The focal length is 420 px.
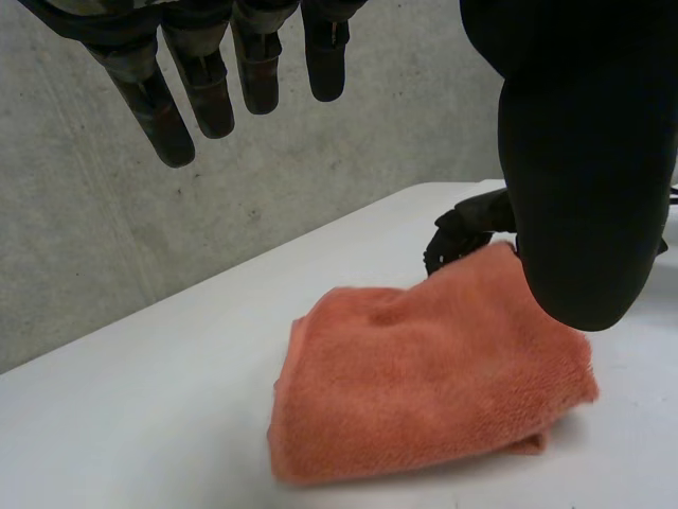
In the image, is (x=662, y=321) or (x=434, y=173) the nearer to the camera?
(x=662, y=321)

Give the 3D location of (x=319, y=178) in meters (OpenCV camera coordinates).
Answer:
(-0.041, -0.158, 0.829)

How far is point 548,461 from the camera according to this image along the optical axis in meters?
0.24

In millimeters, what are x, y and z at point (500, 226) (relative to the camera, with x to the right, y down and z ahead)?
(137, -27, 354)

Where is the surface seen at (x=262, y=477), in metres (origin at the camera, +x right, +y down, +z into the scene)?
(-0.053, 0.150, 0.282)

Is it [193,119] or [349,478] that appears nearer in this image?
[349,478]

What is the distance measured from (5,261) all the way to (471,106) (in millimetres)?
1051

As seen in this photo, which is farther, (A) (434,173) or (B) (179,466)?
(A) (434,173)

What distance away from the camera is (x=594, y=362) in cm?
30.9

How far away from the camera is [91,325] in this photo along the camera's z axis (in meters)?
0.61

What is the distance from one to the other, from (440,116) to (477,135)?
17.0 cm

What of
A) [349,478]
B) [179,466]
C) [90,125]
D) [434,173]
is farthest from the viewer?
[434,173]

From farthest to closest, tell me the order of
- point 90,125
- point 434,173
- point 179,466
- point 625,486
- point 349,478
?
point 434,173, point 90,125, point 179,466, point 349,478, point 625,486

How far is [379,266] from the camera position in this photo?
570 millimetres

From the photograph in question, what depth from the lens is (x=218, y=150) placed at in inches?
27.24

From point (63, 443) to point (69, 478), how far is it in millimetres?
58

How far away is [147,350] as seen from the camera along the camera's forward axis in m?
0.51

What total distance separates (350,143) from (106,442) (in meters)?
0.68

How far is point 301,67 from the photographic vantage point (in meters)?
0.76

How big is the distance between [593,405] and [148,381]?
406 mm

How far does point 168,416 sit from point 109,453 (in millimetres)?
52

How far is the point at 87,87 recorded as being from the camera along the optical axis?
56.5 centimetres

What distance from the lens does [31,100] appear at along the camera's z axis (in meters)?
0.53
